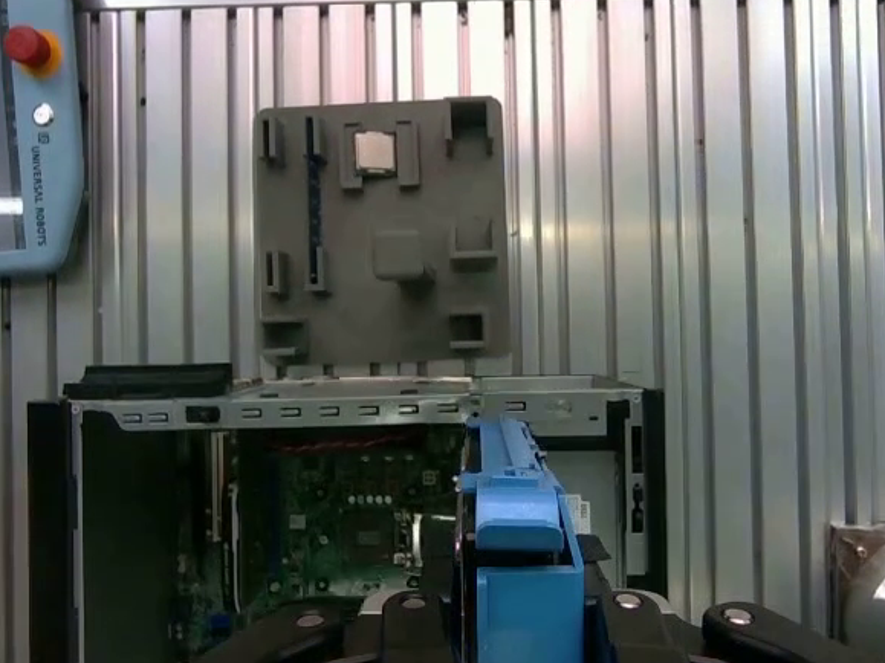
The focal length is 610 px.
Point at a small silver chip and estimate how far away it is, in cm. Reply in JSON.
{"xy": [373, 145], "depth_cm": 50.0}
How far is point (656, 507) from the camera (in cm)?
33.8
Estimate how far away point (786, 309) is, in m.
0.513
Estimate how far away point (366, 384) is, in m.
0.434
